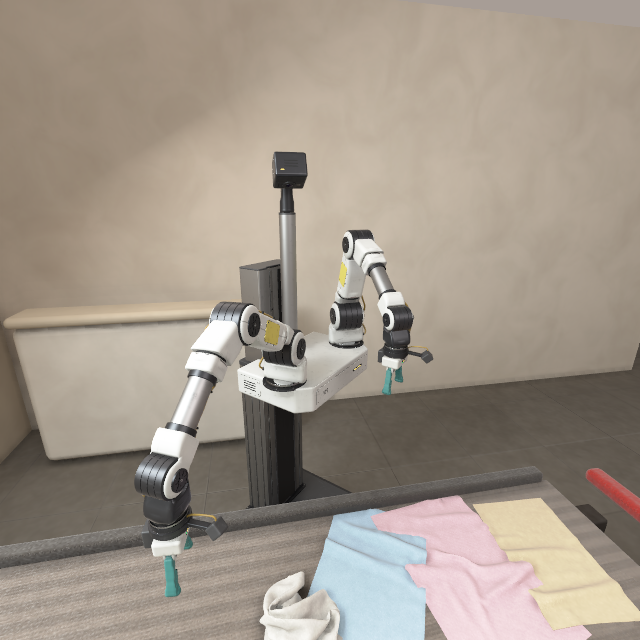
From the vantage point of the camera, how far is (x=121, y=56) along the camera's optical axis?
1.859m

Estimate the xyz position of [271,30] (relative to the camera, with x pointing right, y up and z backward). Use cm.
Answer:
(-26.2, 156.4, -194.8)

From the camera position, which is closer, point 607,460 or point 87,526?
point 87,526

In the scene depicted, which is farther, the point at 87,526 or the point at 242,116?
the point at 242,116

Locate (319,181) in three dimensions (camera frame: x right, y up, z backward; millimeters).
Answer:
(-3, 858, -2234)

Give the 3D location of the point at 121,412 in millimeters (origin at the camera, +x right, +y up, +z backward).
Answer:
(-1124, -524, -2041)

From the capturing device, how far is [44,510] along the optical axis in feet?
5.749

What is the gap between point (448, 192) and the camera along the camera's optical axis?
7.916ft

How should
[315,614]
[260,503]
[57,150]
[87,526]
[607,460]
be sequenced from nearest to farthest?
[315,614] → [260,503] → [87,526] → [57,150] → [607,460]

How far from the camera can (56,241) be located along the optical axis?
6.759 feet

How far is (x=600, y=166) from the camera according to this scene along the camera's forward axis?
2.568m

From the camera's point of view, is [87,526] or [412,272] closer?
[87,526]

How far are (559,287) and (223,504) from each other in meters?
2.821

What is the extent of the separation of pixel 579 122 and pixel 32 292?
11.979ft

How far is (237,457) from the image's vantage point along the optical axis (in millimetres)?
2118

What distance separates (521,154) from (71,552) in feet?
10.000

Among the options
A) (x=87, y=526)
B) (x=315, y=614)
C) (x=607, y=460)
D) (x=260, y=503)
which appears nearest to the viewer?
(x=315, y=614)

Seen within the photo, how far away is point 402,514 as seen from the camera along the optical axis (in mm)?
1127

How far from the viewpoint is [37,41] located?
5.833 feet

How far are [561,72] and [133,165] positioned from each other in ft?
8.882

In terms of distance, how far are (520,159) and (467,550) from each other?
95.80 inches

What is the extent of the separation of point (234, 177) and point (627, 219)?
2.915 m

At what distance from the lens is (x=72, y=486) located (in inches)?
74.79
